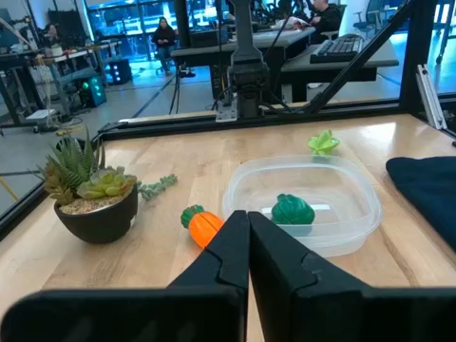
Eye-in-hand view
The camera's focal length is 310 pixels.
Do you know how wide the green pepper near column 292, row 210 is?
roughly 4.4 cm

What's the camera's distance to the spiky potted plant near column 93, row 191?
roughly 37.1 cm

